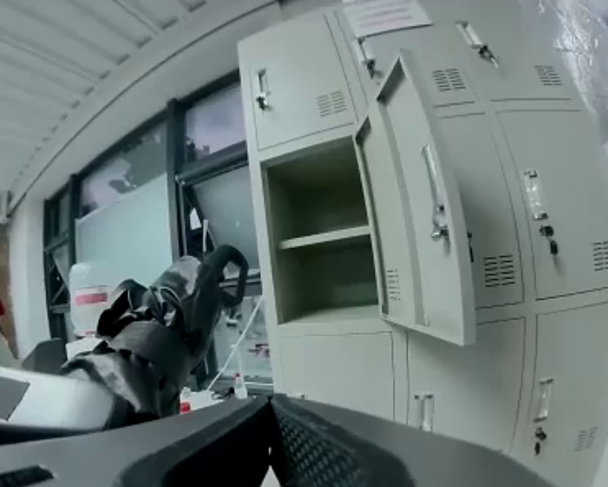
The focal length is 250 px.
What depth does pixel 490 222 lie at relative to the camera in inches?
17.76

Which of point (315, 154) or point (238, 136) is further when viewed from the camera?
point (238, 136)

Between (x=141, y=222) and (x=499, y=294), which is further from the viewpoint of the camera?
(x=141, y=222)

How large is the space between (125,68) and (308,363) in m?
2.444

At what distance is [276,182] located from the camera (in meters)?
0.720

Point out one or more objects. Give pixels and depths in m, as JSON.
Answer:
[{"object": "umbrella", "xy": [161, 317], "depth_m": 0.164}, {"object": "locker", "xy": [323, 243], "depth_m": 0.654}]

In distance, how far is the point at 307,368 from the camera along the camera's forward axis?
524mm

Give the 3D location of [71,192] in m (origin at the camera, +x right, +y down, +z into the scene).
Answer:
(-2.648, -0.660, 2.139)

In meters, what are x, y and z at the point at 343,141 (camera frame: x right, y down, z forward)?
(0.096, -0.242, 0.576)

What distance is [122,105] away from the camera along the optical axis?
1.651 meters

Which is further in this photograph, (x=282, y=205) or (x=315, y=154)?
(x=282, y=205)

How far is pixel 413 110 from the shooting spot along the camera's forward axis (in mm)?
335

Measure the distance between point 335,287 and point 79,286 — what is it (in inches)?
55.45

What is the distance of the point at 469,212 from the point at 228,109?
5.708 feet

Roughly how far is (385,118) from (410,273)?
26.7 cm

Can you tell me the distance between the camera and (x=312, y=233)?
3.115 ft

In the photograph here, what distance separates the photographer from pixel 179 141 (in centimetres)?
168.9

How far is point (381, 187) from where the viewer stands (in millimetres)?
487
